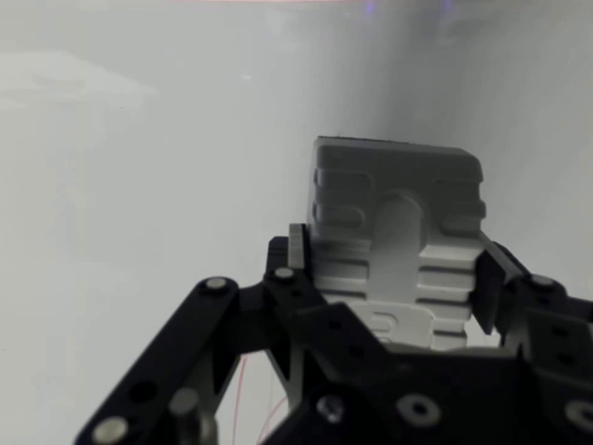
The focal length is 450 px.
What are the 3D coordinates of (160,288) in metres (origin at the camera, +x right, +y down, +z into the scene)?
(-0.100, 0.048, 0.328)

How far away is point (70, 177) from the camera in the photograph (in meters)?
0.30

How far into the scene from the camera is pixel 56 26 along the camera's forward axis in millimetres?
283

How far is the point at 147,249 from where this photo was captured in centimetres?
31.9

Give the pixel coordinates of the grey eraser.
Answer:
[396, 216]

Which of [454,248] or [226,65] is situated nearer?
[454,248]

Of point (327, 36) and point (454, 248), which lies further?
point (327, 36)

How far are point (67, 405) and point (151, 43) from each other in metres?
0.29

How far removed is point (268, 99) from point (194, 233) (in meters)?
0.11

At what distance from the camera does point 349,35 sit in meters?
0.28

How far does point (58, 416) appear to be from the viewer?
361mm

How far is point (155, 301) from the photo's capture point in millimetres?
331

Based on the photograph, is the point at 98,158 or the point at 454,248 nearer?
the point at 454,248

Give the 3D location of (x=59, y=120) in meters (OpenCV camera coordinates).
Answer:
(-0.158, -0.068, 0.296)

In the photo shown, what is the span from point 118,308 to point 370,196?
0.819 feet

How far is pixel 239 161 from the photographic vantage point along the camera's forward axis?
30.1 centimetres

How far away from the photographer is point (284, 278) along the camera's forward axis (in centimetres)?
12.9

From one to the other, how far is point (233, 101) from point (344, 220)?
0.553ft
